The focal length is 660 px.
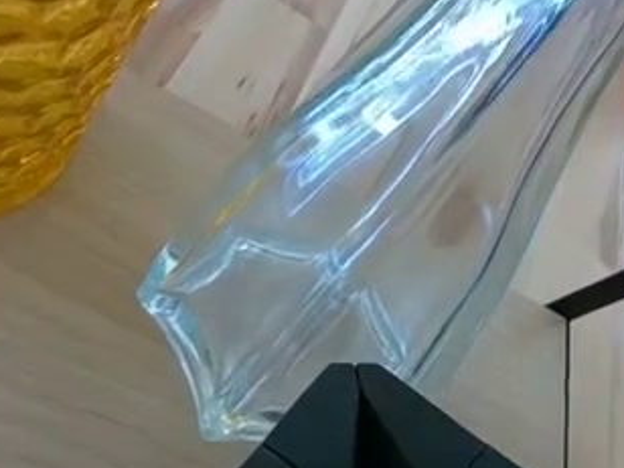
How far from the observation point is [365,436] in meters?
0.084

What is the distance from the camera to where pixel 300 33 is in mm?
285

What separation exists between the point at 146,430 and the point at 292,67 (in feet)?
0.589

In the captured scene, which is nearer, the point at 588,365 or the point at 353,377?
the point at 353,377

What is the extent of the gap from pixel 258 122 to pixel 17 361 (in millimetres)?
145

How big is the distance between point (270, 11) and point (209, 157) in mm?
132

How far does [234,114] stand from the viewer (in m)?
0.246

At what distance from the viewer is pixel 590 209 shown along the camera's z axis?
1.087 ft

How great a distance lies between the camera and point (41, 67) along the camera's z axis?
0.319 feet

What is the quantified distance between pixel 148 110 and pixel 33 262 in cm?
5.3

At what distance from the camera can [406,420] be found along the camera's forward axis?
81 millimetres

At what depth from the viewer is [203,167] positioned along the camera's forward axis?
0.559 ft

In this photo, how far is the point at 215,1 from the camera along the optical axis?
0.881 feet

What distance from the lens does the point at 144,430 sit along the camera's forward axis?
132 millimetres

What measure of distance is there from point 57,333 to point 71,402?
0.015 metres

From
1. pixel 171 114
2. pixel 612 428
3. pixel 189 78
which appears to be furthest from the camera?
pixel 612 428

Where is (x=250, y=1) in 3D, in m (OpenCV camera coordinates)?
(-0.026, -0.096, 0.278)

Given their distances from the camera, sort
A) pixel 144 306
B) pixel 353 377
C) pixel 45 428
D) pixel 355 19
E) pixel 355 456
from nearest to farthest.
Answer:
pixel 355 456 → pixel 353 377 → pixel 45 428 → pixel 144 306 → pixel 355 19

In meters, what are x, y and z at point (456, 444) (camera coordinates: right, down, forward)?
(0.017, 0.024, 0.074)

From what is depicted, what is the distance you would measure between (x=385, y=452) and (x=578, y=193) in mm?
287

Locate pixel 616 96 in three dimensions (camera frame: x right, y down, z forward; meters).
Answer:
(0.182, -0.082, 0.401)

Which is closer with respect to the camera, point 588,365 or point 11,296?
point 11,296

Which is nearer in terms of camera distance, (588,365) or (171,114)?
(171,114)
